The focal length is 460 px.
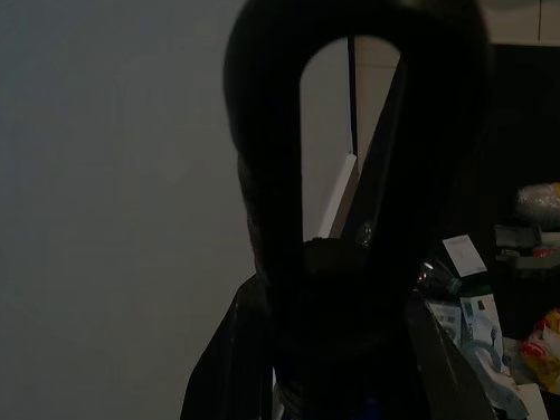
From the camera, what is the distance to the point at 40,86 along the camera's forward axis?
257 millimetres

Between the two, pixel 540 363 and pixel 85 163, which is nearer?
pixel 85 163

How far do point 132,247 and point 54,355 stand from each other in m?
0.093

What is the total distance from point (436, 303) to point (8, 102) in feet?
2.205

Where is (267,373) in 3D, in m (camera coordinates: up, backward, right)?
(-0.026, -0.071, -0.002)

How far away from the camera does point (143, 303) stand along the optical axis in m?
0.372

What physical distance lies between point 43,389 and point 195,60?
274mm

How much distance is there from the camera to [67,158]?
0.282m

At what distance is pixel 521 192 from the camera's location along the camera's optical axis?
78.4 cm

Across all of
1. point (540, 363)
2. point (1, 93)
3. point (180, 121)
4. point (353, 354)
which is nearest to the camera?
point (353, 354)

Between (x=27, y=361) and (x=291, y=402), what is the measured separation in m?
0.260

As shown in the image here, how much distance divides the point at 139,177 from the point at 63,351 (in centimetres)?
13.4

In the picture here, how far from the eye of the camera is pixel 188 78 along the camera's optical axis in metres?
0.380

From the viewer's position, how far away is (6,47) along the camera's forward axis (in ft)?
0.775

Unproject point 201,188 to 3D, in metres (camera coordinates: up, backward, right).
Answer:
(0.020, -0.426, -0.074)

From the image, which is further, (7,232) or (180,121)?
(180,121)

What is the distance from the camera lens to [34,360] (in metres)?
0.284

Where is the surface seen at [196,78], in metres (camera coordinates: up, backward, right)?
(0.113, -0.390, -0.072)

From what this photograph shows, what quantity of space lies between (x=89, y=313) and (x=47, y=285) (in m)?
0.046

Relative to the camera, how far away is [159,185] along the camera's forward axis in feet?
1.211

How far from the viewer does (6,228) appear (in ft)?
0.831

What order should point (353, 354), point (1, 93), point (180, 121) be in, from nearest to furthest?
point (353, 354) → point (1, 93) → point (180, 121)

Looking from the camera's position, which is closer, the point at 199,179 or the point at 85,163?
the point at 85,163
